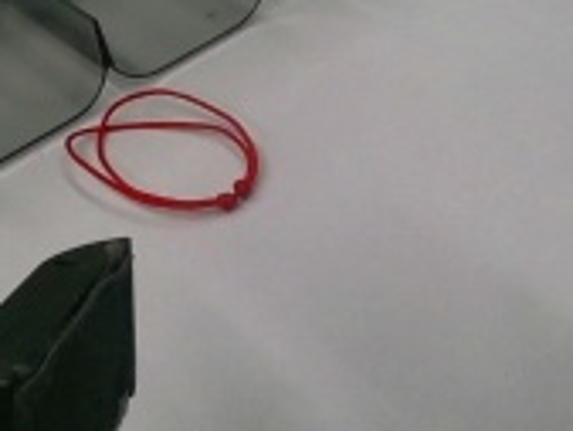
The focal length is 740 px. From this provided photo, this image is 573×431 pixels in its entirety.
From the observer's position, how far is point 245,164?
0.629 ft

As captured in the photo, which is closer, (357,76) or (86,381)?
(86,381)

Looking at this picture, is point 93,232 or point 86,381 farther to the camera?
point 93,232

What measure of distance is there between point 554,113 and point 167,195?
10.3 cm

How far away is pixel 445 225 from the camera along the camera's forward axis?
0.559 ft

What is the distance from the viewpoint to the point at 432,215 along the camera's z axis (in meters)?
0.17

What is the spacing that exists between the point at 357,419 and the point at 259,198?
0.211 ft

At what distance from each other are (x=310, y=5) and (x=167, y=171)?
0.09 m

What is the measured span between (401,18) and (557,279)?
0.359ft

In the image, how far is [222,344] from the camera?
0.15 m

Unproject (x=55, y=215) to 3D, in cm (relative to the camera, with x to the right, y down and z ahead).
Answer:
(-5.8, 0.0, 18.6)

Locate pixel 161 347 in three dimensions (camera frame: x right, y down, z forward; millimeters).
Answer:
(-26, 28, 155)

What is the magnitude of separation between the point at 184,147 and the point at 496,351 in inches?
3.87

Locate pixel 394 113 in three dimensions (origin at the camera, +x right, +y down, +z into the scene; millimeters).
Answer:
(30, -28, 201)

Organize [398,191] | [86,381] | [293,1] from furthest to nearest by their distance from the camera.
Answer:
[293,1] > [398,191] > [86,381]

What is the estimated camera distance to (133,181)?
0.19 meters

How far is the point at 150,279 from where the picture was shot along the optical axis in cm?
16.8

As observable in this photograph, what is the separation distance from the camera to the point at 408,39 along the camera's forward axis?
0.736 feet

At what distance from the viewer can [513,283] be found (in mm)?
157

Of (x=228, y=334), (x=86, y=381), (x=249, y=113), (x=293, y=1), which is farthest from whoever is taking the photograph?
(x=293, y=1)

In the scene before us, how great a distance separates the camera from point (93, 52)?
20.1 cm

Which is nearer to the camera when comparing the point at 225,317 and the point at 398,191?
the point at 225,317
